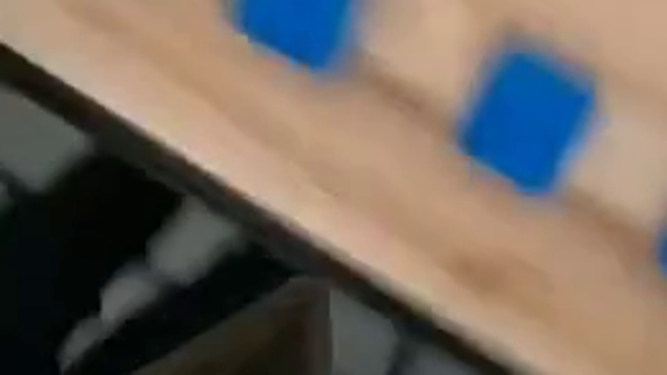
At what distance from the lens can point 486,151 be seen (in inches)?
9.15

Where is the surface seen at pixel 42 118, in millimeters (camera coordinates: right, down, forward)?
(-113, -28, 357)

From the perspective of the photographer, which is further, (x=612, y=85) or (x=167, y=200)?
(x=167, y=200)

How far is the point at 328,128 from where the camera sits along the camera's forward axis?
11.38 inches

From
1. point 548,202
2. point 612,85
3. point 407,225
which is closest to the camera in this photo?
point 612,85

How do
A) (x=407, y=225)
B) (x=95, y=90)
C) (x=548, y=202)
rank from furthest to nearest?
(x=95, y=90) → (x=407, y=225) → (x=548, y=202)

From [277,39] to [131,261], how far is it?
0.149 metres

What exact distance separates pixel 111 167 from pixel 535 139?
7.72 inches

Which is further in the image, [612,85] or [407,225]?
[407,225]

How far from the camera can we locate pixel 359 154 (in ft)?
0.951

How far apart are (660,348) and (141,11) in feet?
0.701

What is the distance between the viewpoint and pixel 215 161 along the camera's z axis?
330 millimetres

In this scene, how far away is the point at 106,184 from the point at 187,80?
0.074 m

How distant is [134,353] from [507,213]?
0.196m

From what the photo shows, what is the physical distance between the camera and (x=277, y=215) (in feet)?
1.094

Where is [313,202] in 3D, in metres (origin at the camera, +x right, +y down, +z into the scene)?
(-0.006, 0.006, 0.317)

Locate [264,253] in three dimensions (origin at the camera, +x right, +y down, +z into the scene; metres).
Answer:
(-0.026, 0.027, 0.351)

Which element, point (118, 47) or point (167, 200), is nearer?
point (118, 47)

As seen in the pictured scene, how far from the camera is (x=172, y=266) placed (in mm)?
369

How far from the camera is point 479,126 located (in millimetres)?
231

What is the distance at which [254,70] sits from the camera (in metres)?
0.290

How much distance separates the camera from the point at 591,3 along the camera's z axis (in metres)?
0.211

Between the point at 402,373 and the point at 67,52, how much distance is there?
18.3 cm
